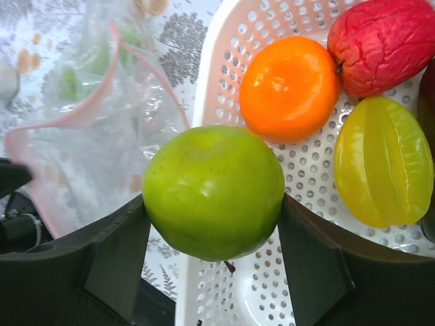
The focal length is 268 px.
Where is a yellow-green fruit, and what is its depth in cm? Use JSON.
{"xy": [383, 160], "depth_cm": 18.1}
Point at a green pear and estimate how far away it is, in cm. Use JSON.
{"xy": [214, 190], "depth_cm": 10.9}
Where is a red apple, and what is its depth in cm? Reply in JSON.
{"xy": [383, 44], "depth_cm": 16.7}
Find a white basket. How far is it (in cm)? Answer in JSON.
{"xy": [224, 40], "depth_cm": 20.7}
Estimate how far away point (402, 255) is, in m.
0.07
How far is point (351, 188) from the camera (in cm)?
19.5
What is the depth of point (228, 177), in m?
0.11
